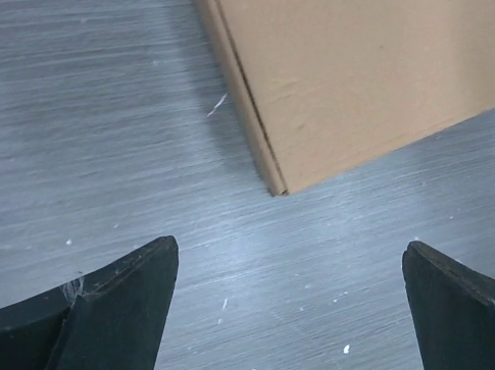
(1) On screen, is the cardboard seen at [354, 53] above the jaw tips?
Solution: Yes
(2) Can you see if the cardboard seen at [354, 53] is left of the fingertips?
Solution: No
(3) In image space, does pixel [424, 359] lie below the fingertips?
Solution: Yes
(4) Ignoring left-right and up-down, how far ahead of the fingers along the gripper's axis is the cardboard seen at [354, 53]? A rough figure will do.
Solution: About 7 in
